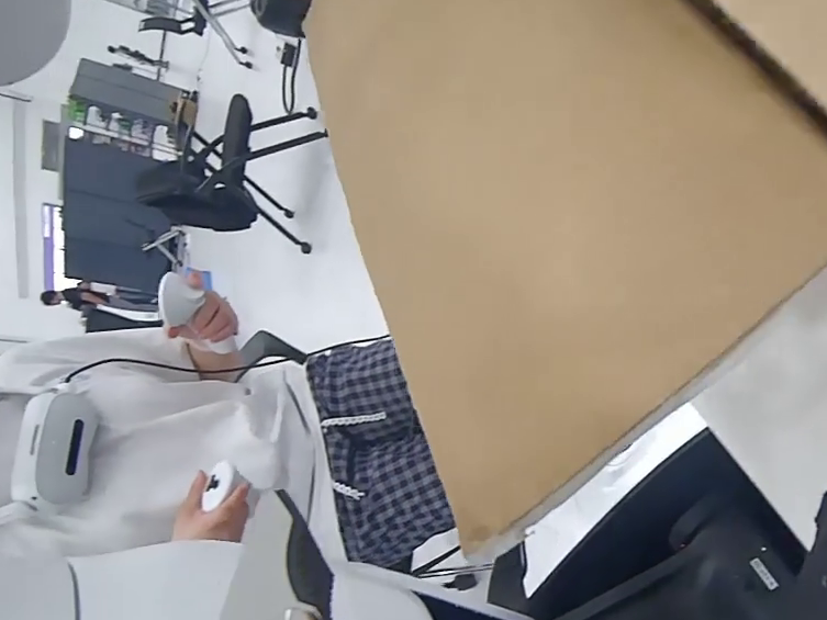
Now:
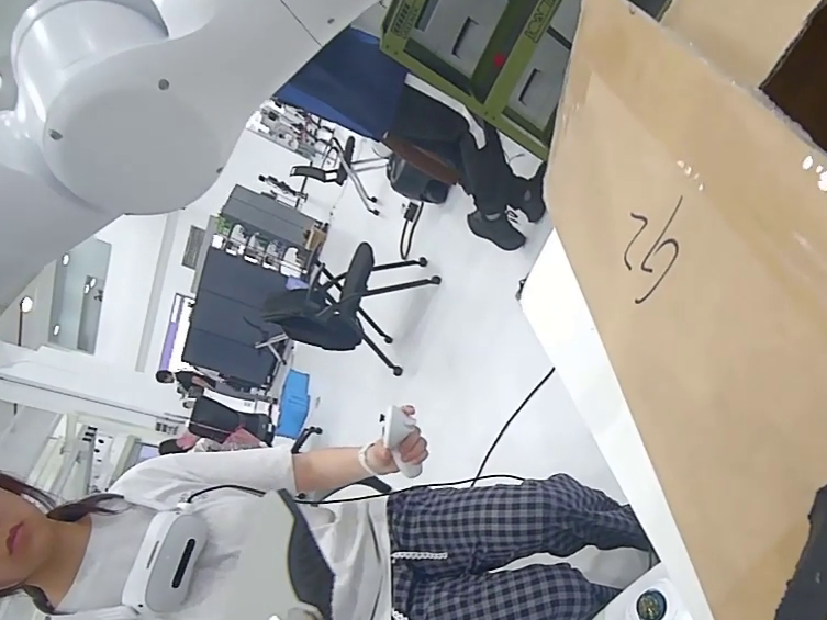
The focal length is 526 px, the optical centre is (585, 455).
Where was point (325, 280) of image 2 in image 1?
[200, 147]
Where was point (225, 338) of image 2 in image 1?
[107, 243]
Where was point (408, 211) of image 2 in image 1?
[284, 54]
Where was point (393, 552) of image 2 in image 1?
[323, 420]
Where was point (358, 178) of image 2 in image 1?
[220, 24]
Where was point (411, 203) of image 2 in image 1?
[286, 43]
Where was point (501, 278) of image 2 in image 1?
hidden
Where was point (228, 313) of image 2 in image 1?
[105, 215]
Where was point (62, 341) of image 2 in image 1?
out of view
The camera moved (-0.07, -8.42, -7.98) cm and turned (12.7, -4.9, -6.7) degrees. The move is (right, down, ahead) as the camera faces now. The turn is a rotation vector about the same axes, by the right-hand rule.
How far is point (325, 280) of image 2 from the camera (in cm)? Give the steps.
Match in image 1: (200, 147)
Lens distortion: too large to triangulate
Estimated depth ≈ 295.8 cm
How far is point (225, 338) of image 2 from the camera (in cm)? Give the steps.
Match in image 1: (107, 243)
Lens distortion: too large to triangulate
Estimated depth ≈ 410.8 cm
